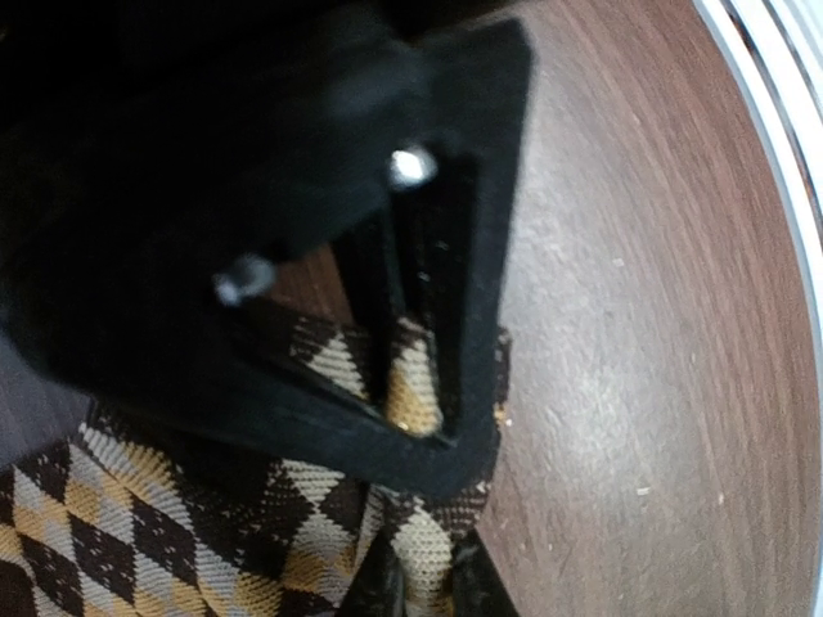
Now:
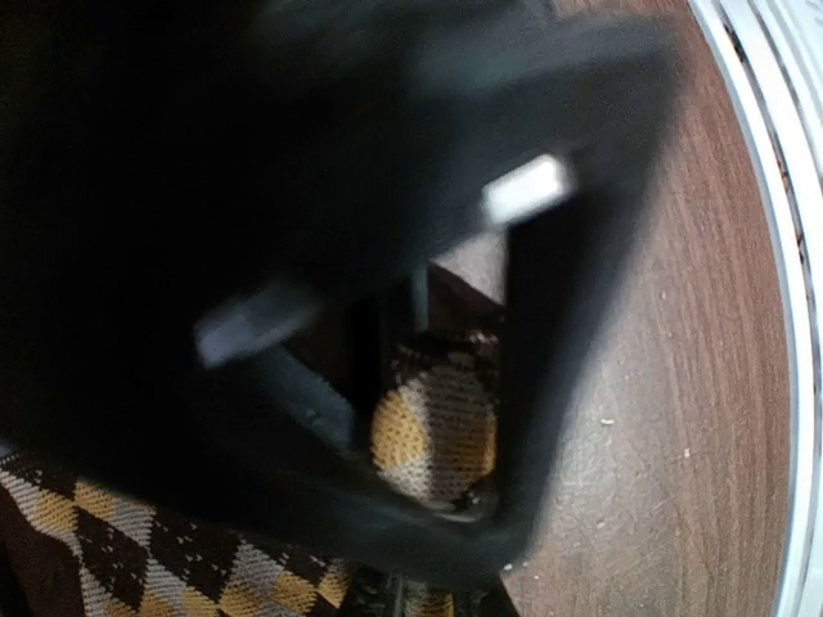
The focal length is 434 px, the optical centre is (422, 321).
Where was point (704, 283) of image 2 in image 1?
[726, 334]
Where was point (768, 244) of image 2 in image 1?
[789, 272]
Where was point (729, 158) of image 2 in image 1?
[745, 185]
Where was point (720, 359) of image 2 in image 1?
[744, 405]
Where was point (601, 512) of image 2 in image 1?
[634, 568]
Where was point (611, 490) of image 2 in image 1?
[643, 548]
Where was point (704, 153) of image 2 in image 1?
[719, 187]
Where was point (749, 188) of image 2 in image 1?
[767, 214]
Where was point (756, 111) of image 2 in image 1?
[768, 118]
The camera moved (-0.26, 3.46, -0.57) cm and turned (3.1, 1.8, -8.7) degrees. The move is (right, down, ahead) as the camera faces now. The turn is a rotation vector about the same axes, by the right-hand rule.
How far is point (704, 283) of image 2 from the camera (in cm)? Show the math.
In image 1: (726, 334)
Lens distortion: too large to triangulate
Depth: about 11.4 cm
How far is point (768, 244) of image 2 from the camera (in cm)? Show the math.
In image 1: (789, 272)
Lens distortion: too large to triangulate
Depth: about 11.7 cm
